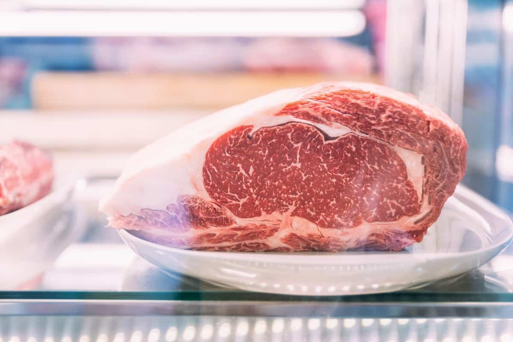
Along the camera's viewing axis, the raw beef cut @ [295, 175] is 0.479 m out.
